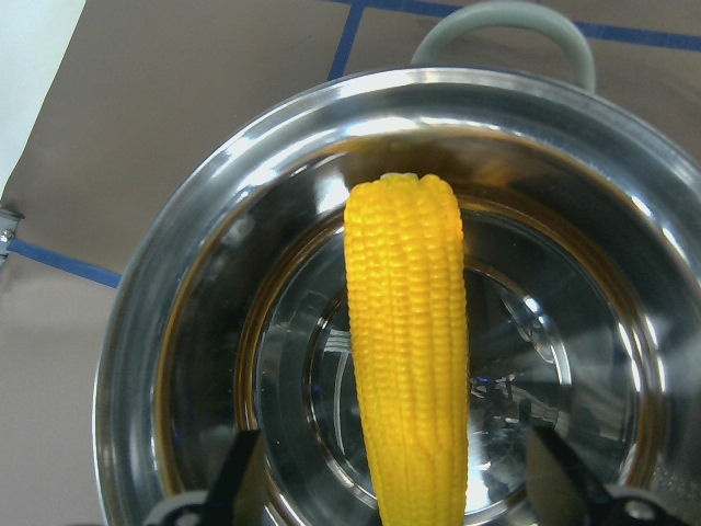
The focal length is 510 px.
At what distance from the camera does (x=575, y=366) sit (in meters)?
0.24

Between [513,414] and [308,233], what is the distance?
0.13 meters

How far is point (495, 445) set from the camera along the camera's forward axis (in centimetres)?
24.7

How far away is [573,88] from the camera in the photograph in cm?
17.2

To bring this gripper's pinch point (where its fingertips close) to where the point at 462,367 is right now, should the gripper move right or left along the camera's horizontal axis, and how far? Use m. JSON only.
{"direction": "right", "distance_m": 0.030}

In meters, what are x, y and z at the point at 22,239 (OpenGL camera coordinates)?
(-0.251, 0.017, -0.381)

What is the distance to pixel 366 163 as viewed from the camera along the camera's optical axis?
8.35 inches

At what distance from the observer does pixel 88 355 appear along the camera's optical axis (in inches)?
13.73

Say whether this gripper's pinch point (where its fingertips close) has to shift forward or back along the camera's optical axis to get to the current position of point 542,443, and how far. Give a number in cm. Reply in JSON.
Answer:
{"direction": "back", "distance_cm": 2.2}

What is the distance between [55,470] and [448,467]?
28.6 centimetres

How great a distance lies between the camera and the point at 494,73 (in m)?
0.18

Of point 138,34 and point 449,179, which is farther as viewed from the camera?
point 138,34

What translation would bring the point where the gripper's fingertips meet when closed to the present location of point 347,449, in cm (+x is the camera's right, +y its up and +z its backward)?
(-1.6, -3.8, -9.9)

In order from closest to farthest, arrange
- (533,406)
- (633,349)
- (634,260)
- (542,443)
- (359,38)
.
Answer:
1. (542,443)
2. (634,260)
3. (633,349)
4. (533,406)
5. (359,38)

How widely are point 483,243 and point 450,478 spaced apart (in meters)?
0.11

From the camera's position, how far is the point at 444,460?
191 mm

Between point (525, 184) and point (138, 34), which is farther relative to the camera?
point (138, 34)

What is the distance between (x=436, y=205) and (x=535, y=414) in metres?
0.12

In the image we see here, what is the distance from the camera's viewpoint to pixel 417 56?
0.20 m

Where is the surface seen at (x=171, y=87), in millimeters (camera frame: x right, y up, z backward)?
(-135, 129, -373)

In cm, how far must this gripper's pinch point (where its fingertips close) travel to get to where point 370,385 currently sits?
3.9

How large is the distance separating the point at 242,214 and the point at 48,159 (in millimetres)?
263

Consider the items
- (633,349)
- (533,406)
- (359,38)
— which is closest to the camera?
(633,349)

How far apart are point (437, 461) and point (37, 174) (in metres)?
0.37

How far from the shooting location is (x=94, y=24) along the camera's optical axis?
40.3cm

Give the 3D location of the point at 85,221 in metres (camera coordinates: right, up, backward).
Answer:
(-0.196, 0.029, -0.369)

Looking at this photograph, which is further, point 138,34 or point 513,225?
point 138,34
